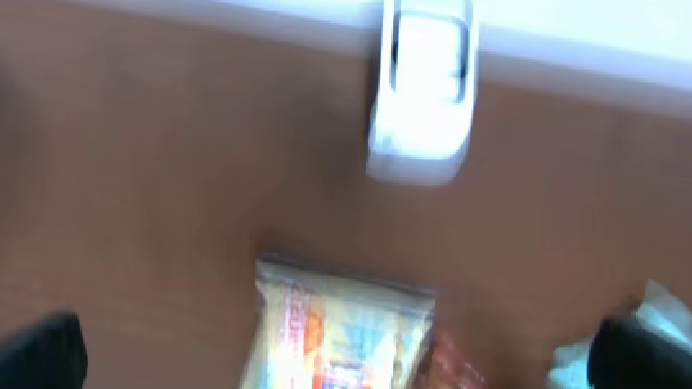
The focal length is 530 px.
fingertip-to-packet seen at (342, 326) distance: 30.5 cm
